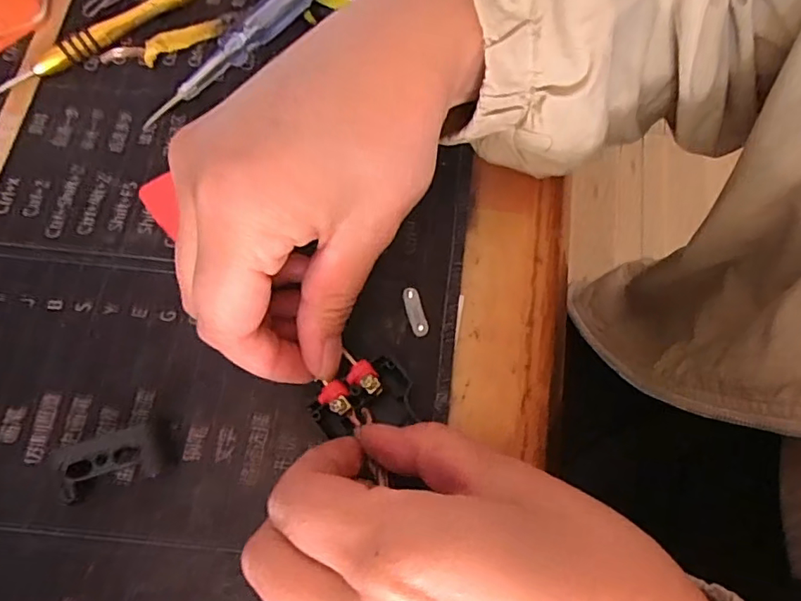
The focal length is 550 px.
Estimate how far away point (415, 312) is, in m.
0.225
